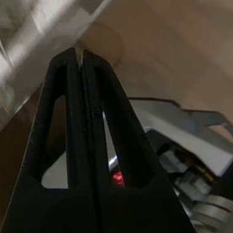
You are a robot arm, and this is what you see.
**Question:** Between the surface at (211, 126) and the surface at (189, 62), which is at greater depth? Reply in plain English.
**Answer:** Of the two, the surface at (211, 126) and the surface at (189, 62), the farther is the surface at (189, 62).

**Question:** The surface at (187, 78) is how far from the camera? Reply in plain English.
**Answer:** In camera coordinates, the surface at (187, 78) has a depth of 1.23m.

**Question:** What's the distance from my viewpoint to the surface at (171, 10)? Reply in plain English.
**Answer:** The surface at (171, 10) has a depth from the camera of 1.23m.

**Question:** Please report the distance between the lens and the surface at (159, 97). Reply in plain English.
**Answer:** The estimated depth of the surface at (159, 97) from the camera is 1.18m.

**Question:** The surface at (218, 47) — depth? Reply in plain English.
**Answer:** From where the picture was taken, the surface at (218, 47) is about 1.29m away.

